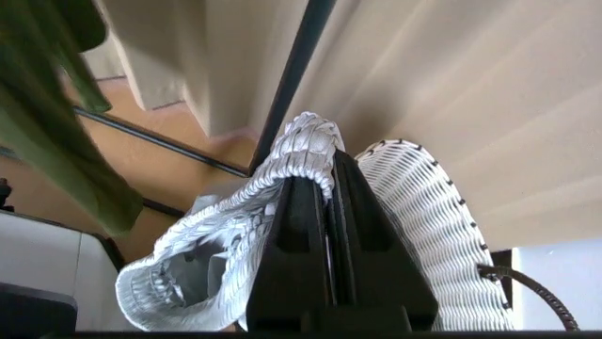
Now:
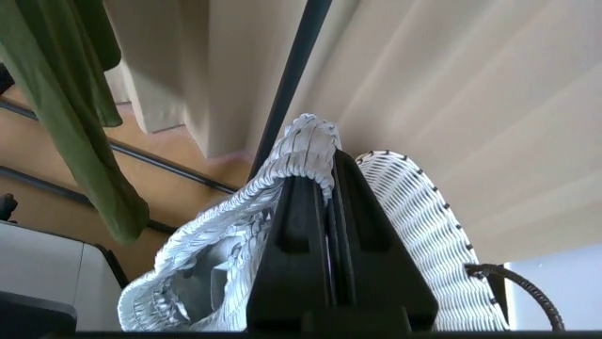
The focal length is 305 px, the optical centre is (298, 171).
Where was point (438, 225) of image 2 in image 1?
[451, 220]
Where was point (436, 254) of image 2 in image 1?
[447, 250]
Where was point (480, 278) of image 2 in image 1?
[493, 280]
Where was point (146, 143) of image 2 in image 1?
[145, 120]
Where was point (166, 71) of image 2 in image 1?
[162, 44]
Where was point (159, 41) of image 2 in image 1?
[152, 12]
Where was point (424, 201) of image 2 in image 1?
[437, 194]
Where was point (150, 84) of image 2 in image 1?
[145, 59]
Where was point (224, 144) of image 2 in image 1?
[226, 123]
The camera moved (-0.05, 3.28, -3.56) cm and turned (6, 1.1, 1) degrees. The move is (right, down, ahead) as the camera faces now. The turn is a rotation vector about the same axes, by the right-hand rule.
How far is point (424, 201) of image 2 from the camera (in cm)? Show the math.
In image 1: (437, 194)
Lens distortion: small
Without the rotation = (437, 194) rotated by (-6, -1.1, -1) degrees = (432, 224)
Parallax in y = 224 - 201 = 23 px
Pixels from centre = 224 - 171 = 53 px
Depth = (focal length * move down - pixels from centre * move ahead) / parallax = (305 * 3.28 - 53 * (-3.56)) / 23 = (1000.4 - (-188.68)) / 23 = 1189.08 / 23 = 51.7 cm
